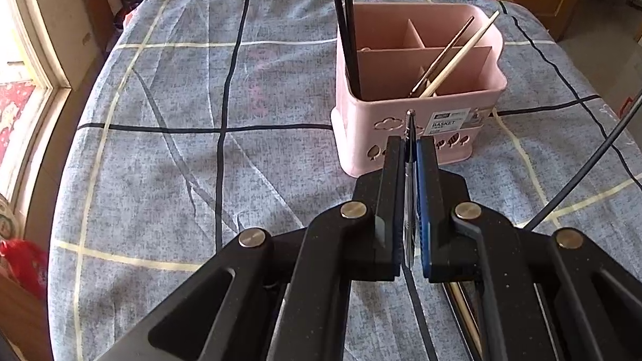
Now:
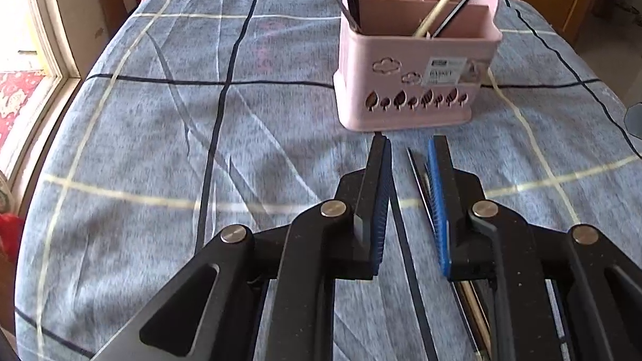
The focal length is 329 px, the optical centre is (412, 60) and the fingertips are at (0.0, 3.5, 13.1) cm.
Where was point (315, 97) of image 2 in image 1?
[314, 142]
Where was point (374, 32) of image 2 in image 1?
[375, 97]
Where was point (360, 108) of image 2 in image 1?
[362, 159]
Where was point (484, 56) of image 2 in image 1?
[487, 104]
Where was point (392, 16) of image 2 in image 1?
[392, 64]
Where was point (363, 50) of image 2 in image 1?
[364, 113]
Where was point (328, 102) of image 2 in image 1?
[328, 146]
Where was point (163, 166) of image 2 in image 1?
[172, 228]
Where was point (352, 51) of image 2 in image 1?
[353, 111]
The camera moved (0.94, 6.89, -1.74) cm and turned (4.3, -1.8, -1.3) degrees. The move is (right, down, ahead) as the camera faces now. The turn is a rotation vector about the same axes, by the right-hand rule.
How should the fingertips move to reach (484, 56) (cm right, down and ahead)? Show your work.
In image 1: (487, 104)
Lens distortion: small
Without the rotation = (487, 104) rotated by (-4.3, 1.8, 1.3) degrees = (498, 132)
Parallax in y = 132 - 56 = 76 px
Pixels from centre = 132 - 60 = 72 px
Depth = (focal length · move down - pixels from centre · move ahead) / parallax = (329 · 6.89 - 72 · (-1.74)) / 76 = (2266.81 - (-125.28)) / 76 = 2392.09 / 76 = 31.5 cm
Right of the camera = (x - centre x) · depth / focal length = (484 - 412) · 31.5 / 329 = 6.9 cm
Down from the camera = (y - centre y) · depth / focal length = (56 - 60) · 31.5 / 329 = -0.4 cm
Offset = (right, down, depth) - fingertips = (6.9, -0.4, 31.5) - (0.0, 3.5, 13.1) = (6.9, -3.9, 18.4) cm
Between the fingers? no
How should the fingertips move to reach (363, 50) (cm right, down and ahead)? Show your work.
In image 1: (364, 113)
Lens distortion: small
Without the rotation = (364, 113) rotated by (-4.3, 1.8, 1.3) degrees = (372, 137)
Parallax in y = 137 - 50 = 87 px
Pixels from centre = 137 - 60 = 77 px
Depth = (focal length · move down - pixels from centre · move ahead) / parallax = (329 · 6.89 - 77 · (-1.74)) / 87 = (2266.81 - (-133.98)) / 87 = 2400.79 / 87 = 27.6 cm
Right of the camera = (x - centre x) · depth / focal length = (363 - 412) · 27.6 / 329 = -4.1 cm
Down from the camera = (y - centre y) · depth / focal length = (50 - 60) · 27.6 / 329 = -0.8 cm
Offset = (right, down, depth) - fingertips = (-4.1, -0.8, 27.6) - (0.0, 3.5, 13.1) = (-4.1, -4.3, 14.5) cm
Between the fingers? no
